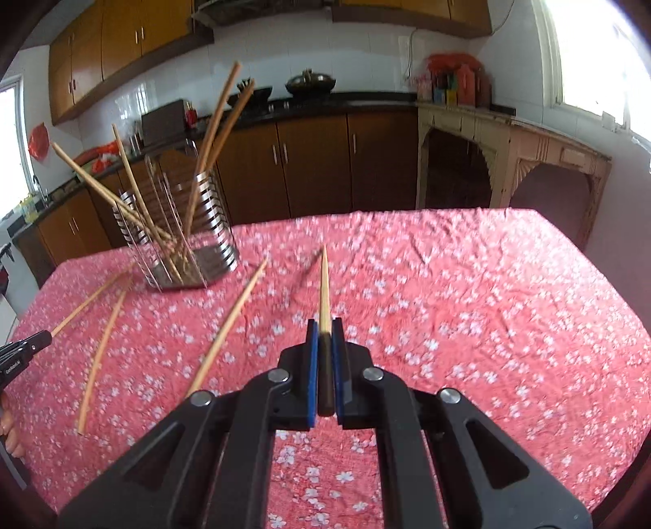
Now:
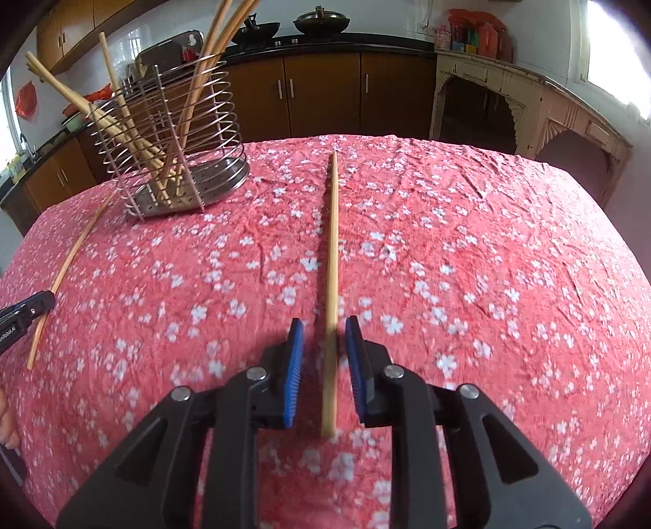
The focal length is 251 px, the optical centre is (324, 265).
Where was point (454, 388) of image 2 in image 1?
hidden
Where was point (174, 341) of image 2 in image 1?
[188, 377]
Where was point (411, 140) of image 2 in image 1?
[373, 215]
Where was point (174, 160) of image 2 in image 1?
[181, 244]
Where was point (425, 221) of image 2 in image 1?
[366, 292]
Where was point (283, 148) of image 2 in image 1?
[267, 233]
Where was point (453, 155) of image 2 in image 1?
[409, 224]
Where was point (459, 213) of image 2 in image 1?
[398, 282]
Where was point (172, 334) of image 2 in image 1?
[186, 373]
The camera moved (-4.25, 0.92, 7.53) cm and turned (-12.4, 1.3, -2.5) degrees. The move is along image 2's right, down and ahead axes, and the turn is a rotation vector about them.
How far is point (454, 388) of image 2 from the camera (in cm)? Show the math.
Match in image 1: hidden, so can't triangulate
Estimated depth ~ 10.4 cm
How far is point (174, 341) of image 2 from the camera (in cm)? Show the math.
Match in image 1: (188, 377)
Lens distortion: too large to triangulate
Estimated depth ~ 12.5 cm
